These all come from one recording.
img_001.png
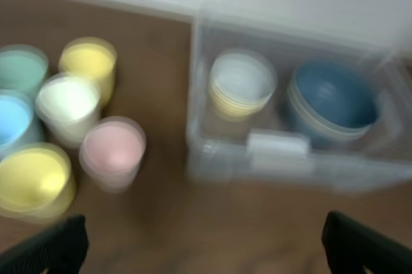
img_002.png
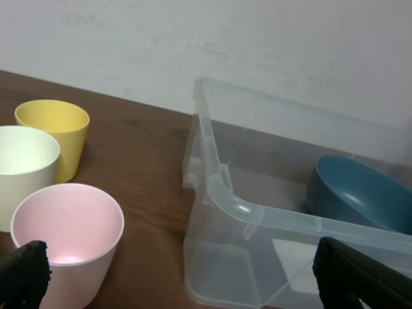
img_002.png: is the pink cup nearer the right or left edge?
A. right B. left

B

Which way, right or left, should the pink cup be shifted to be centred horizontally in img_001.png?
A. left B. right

B

